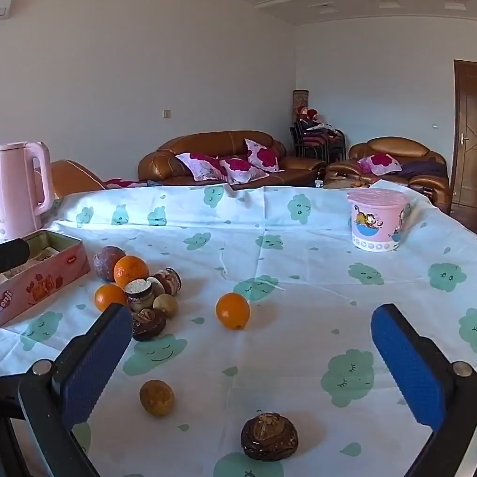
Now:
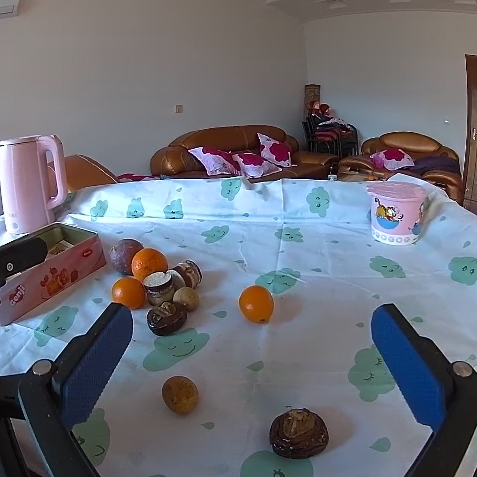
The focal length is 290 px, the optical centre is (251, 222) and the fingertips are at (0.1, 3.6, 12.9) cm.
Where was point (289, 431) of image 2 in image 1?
[259, 434]
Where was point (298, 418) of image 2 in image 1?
[267, 422]
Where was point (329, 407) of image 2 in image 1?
[301, 412]
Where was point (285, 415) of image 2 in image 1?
[256, 419]
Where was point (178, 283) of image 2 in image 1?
[157, 290]
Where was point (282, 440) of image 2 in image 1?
[252, 443]
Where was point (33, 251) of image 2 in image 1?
[16, 253]
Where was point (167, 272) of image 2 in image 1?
[147, 279]
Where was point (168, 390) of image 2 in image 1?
[145, 393]
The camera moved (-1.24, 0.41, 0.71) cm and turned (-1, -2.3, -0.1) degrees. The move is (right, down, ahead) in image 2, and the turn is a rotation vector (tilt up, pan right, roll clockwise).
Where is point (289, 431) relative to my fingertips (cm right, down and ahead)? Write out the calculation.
Match in image 1: (259, 434)
Lens distortion: too large to triangulate
Depth by eye ≈ 14.2 cm
Right of the camera ≈ 2.3 cm
Down from the camera ≈ 12.8 cm
Offset = (right, down, depth) - fingertips = (2.3, 12.8, 14.2) - (0.1, 3.6, 12.9) = (2.2, 9.2, 1.3) cm
Between the fingers? no
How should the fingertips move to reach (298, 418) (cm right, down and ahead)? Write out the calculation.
Match in image 1: (267, 422)
Lens distortion: too large to triangulate
Depth by eye ≈ 14.9 cm
Right of the camera ≈ 2.9 cm
Down from the camera ≈ 12.3 cm
Offset = (right, down, depth) - fingertips = (2.9, 12.3, 14.9) - (0.1, 3.6, 12.9) = (2.8, 8.7, 2.0) cm
Between the fingers? no
